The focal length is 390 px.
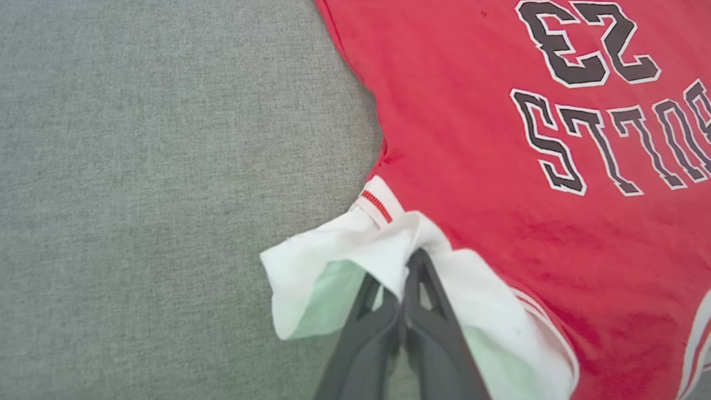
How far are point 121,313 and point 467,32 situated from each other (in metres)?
0.231

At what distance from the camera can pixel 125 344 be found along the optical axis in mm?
163

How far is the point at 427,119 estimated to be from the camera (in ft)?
0.653

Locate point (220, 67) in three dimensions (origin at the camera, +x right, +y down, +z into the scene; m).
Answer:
(-0.071, -0.070, 0.214)

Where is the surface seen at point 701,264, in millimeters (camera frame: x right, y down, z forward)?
(180, 34, 180)

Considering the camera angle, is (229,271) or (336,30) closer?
(229,271)

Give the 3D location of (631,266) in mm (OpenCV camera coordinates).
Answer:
(135, 33, 176)

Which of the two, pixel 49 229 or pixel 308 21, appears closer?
pixel 49 229

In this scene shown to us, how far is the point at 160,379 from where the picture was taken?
0.521ft

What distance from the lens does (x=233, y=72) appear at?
0.697 feet

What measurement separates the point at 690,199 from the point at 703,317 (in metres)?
0.068

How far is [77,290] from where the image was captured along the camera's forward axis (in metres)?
0.170

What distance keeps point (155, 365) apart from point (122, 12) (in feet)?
0.637

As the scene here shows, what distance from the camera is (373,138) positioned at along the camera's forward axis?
199 mm

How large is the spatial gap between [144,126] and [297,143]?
73mm

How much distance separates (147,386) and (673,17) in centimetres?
39.1

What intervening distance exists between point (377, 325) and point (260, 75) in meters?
0.174

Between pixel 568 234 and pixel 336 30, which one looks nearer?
pixel 568 234

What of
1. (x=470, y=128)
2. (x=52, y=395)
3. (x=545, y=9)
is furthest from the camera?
(x=545, y=9)

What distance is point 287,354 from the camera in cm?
16.2

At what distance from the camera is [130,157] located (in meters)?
0.192

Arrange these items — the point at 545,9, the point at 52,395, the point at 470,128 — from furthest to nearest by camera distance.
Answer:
the point at 545,9
the point at 470,128
the point at 52,395

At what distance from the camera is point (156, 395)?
0.157 metres
